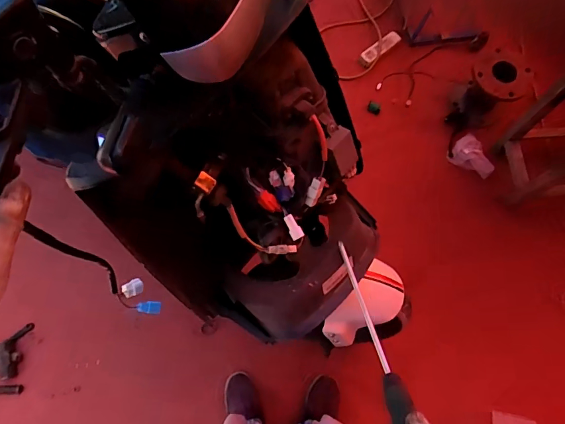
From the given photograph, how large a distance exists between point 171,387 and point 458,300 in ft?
4.009

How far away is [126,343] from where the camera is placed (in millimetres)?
1273

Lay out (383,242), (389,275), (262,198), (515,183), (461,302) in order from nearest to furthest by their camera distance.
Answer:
1. (262,198)
2. (389,275)
3. (515,183)
4. (461,302)
5. (383,242)

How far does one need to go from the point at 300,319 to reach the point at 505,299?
1193 millimetres

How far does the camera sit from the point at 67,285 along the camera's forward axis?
129.8 centimetres

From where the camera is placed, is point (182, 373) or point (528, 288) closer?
point (182, 373)

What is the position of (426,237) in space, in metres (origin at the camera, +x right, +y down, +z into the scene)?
(0.646, 0.114, 1.806)

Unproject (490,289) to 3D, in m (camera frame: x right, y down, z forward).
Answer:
(0.839, 0.314, 1.629)

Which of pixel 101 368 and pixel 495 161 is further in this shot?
pixel 495 161

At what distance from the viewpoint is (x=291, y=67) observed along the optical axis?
523 mm

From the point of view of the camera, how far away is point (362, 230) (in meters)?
0.774

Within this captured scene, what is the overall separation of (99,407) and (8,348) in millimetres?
326

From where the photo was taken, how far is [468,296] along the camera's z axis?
1706 mm

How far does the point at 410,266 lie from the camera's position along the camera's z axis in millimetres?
1883

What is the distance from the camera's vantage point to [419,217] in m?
1.796

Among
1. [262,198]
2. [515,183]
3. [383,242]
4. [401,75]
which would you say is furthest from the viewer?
[383,242]

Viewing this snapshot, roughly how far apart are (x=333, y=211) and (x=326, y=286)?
0.136m

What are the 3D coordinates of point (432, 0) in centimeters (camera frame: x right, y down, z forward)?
(56.7, -79.8, 152.4)

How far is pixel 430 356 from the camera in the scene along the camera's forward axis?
71.21 inches

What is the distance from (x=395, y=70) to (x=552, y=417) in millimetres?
1375

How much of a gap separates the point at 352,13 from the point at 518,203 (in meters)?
0.984

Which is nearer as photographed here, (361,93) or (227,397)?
(227,397)

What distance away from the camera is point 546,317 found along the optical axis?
143.8 centimetres
